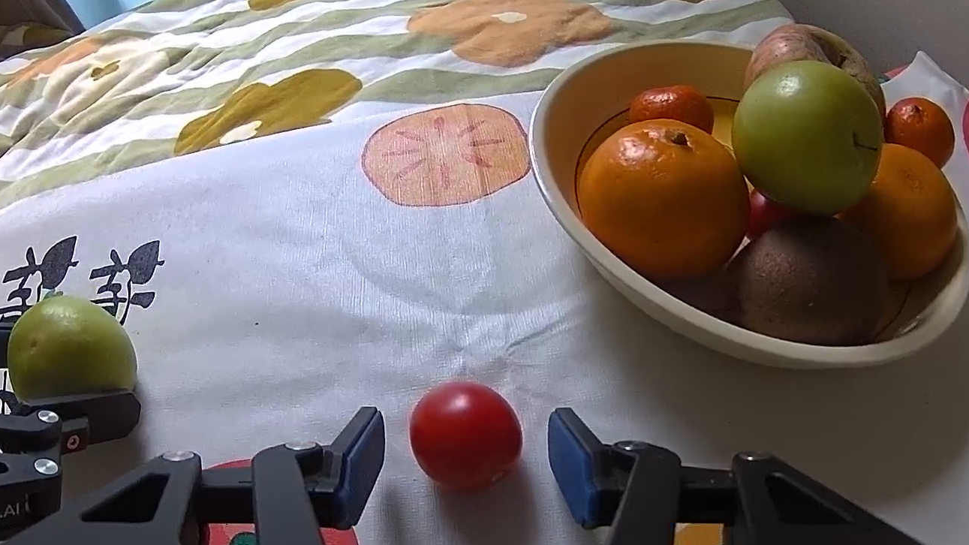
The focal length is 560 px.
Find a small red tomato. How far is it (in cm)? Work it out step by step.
Position in the image: (464, 436)
Edge pixels: (433, 389), (495, 482)
Span in pixels = sqrt((495 - 433)^2 + (482 - 389)^2) = 112 px
Real span ≈ 3.1 cm
Distance = focal length * real span / span in pixels = 560 * 3.1 / 112 = 15.5 cm
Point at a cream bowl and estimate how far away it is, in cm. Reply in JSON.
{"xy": [555, 155], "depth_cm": 21.6}
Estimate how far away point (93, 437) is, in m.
0.15
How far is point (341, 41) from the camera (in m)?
0.71
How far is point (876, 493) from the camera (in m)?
0.14
